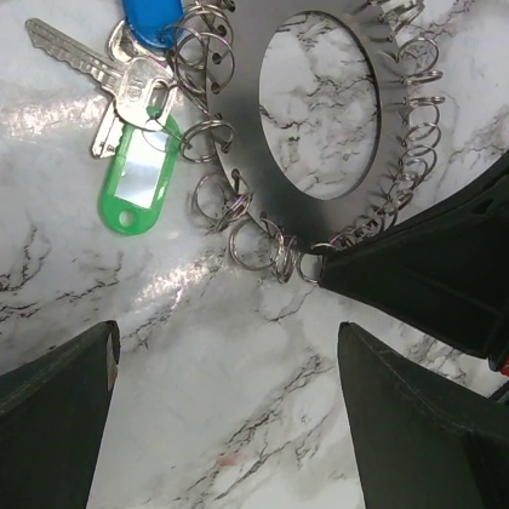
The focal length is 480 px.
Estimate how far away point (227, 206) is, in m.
0.204
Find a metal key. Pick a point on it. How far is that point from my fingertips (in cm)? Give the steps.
Where the fingertips would meet: pixel (226, 333), depth ≈ 14.9 cm
Metal key: pixel (131, 80), depth ≈ 17.1 cm
Forward = object depth − fingertip depth = 17.1 − 14.9 = 2.2 cm
Right of the fingertips ≈ -3.5 cm
Down from the fingertips ≈ -8.9 cm
Distance = √(forward² + right² + down²) = √(2.2² + (-3.5)² + (-8.9)²) = 9.8 cm
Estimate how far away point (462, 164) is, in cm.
31.3
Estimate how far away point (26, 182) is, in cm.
15.5
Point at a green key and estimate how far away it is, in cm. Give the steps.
Pixel: (135, 192)
Edge pixels: (120, 233), (154, 132)
Span in the image = √((154 − 120)² + (233 − 132)²) = 107 px
Physical span ≈ 4.0 cm
Distance from the camera = focal length × physical span ÷ span in the image = 480 × 4.0 ÷ 107 = 17.9 cm
